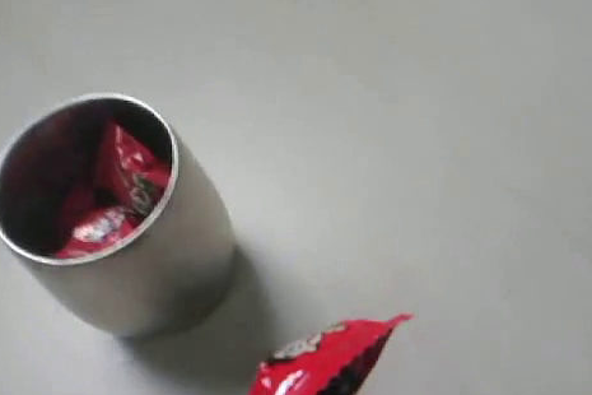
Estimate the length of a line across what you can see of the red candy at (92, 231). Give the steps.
Actual size ≈ 2.7 cm
Edges: (62, 247), (132, 212)
Size in pixels = √((132 − 62)² + (247 − 212)²) = 78 px
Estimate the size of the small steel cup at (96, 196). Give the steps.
Actual size ≈ 9.6 cm
Edges: (38, 120), (193, 324)
Size in pixels = √((193 − 38)² + (324 − 120)²) = 256 px
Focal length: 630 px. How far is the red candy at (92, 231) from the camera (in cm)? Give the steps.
Depth = focal length × actual size ÷ size in pixels = 630 × 2.7 ÷ 78 = 21.8 cm
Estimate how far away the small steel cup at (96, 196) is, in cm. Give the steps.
Depth = focal length × actual size ÷ size in pixels = 630 × 9.6 ÷ 256 = 23.6 cm
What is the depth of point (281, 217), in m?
0.286
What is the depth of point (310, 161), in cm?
29.7
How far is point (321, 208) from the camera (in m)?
0.285
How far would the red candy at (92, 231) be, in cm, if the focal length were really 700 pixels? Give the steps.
Depth = focal length × actual size ÷ size in pixels = 700 × 2.7 ÷ 78 = 24.2 cm
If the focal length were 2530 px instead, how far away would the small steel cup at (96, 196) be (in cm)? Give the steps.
Depth = focal length × actual size ÷ size in pixels = 2530 × 9.6 ÷ 256 = 94.9 cm
